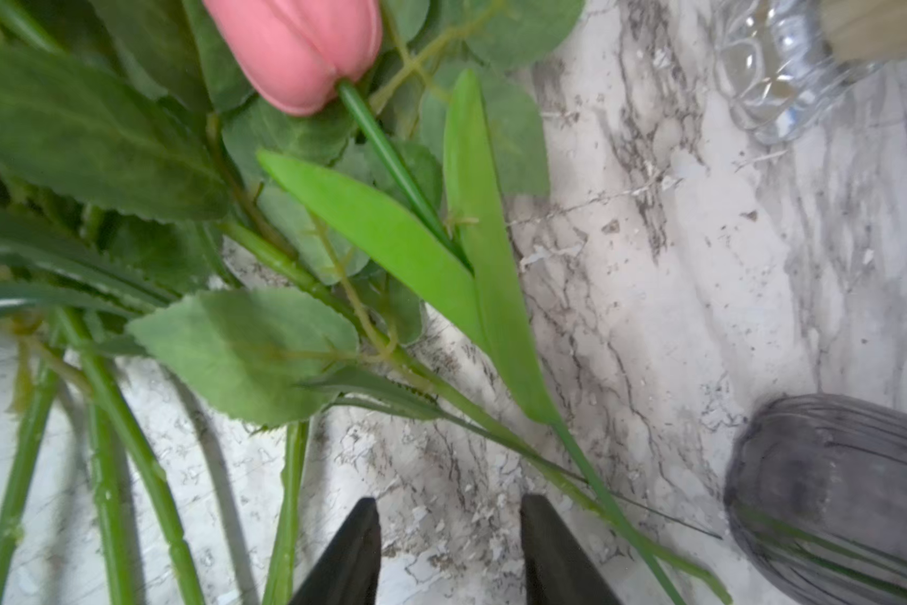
offset from gripper axis to the pink tulip bud: Left: 0.035 m / up: 0.101 m
the thin green stem at (37, 420) offset from fingertips along pointing direction: 0.014 m
forward distance from fingertips along the tool axis to the pink tulip bud: 0.026 m
alignment offset from the gripper axis to the thin green stem at (37, 420): Left: 0.114 m / up: 0.019 m
